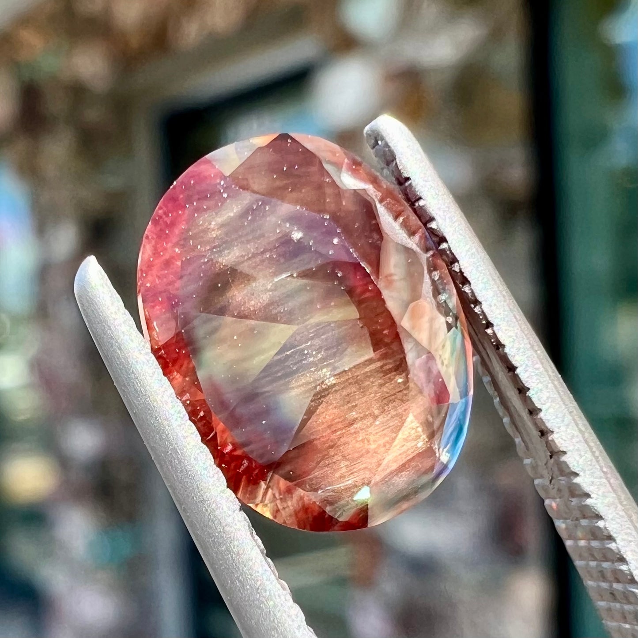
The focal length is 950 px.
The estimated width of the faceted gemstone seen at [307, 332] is 0.01 meters.
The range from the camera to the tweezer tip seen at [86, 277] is 0.03 meters.
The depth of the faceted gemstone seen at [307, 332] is 0.03 meters.
